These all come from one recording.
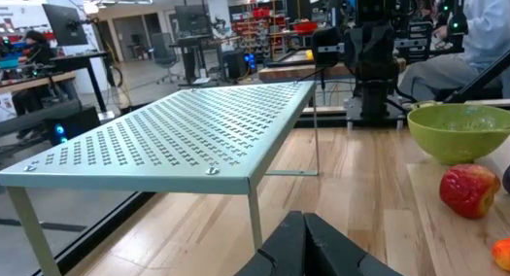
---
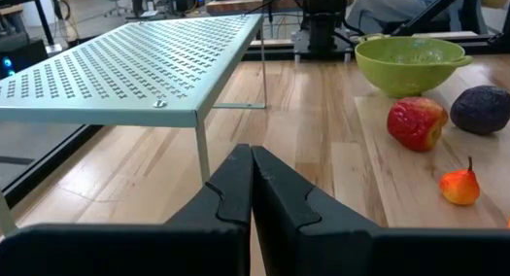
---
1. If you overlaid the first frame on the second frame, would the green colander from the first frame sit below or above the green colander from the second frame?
Below
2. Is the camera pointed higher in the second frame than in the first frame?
No
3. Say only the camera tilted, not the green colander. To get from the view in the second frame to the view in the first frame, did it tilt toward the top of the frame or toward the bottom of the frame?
Toward the top of the frame
